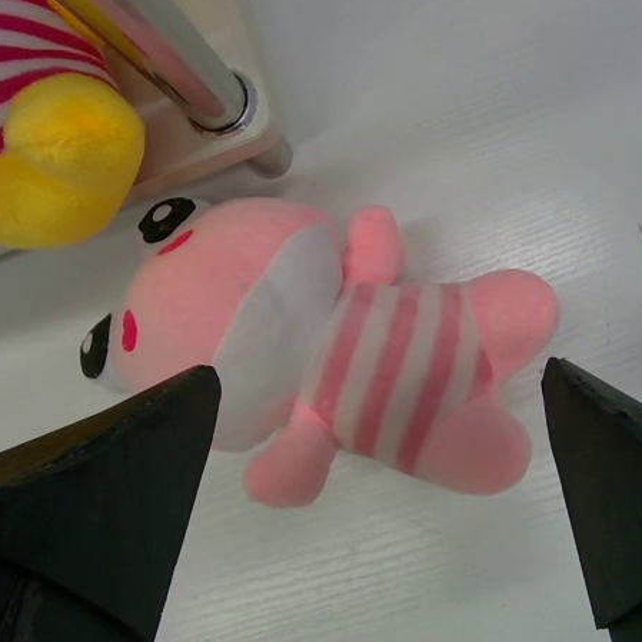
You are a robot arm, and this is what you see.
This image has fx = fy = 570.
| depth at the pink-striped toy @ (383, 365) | 21.6 cm. |
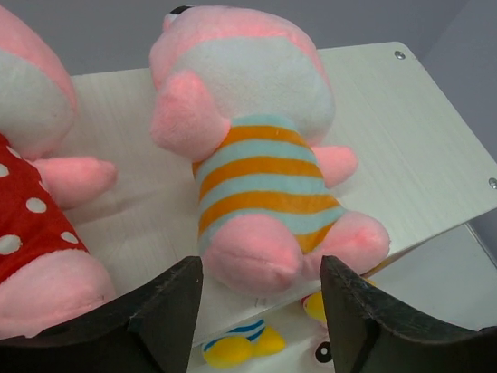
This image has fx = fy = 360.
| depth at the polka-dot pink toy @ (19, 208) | 13.7 cm. |
